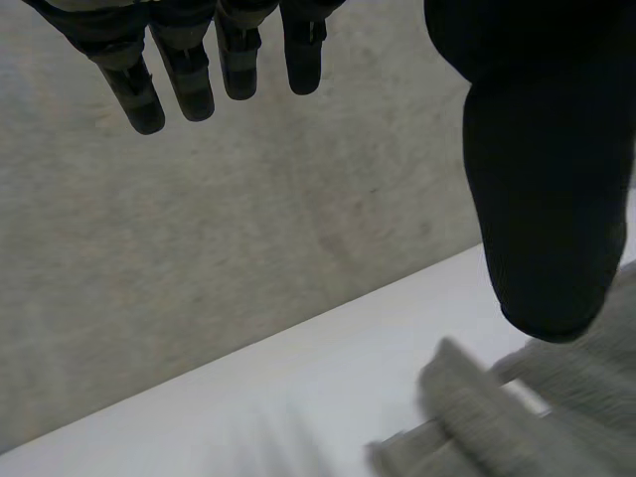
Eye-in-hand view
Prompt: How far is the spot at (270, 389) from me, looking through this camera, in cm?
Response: ~44.9 cm

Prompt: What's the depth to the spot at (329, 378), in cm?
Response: ~42.6 cm

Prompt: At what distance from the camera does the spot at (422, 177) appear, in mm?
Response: ~725 mm

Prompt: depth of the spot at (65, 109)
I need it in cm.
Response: ~54.7 cm

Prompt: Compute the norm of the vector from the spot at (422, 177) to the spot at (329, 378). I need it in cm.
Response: ~44.1 cm

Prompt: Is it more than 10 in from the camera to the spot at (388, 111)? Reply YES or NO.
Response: YES

